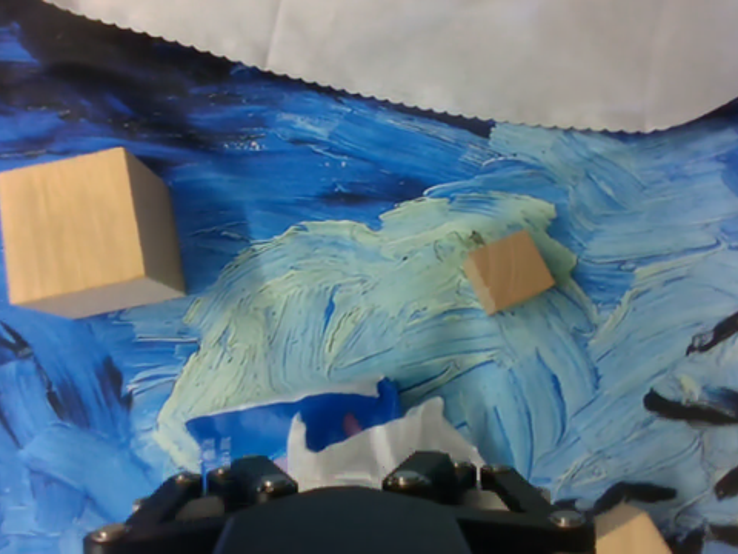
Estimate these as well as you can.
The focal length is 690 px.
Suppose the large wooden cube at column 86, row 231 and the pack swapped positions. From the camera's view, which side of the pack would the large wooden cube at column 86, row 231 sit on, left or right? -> right
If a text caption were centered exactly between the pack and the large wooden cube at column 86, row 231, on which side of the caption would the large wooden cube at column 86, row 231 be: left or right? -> left
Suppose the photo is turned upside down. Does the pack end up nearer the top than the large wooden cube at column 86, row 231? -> yes
